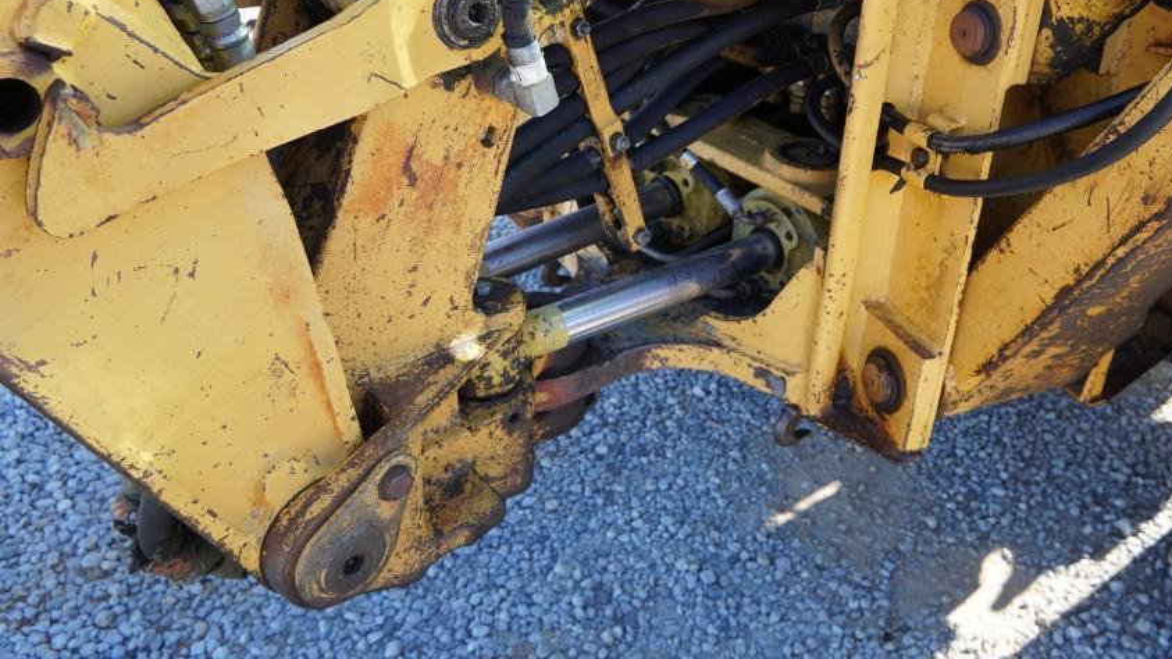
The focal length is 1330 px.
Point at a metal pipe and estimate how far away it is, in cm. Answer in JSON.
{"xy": [647, 292], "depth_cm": 165.9}
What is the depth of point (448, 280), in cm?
136.7
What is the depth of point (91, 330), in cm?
109.1
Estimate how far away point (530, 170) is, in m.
1.469
